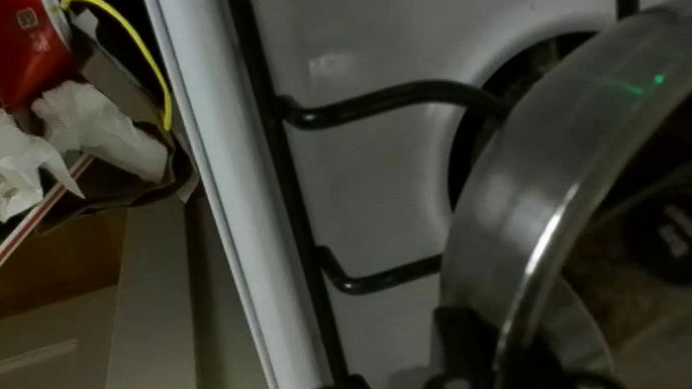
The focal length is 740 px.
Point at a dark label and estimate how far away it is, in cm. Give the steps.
Pixel: (679, 226)
Endpoints: (679, 189), (679, 284)
Apparent size = 284 - 189 = 95 px
Real size ~ 2.6 cm
Distance = focal length * real size / apparent size = 740 * 2.6 / 95 = 20.3 cm
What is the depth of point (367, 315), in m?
0.289
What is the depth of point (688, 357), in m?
0.221
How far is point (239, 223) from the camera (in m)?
0.261
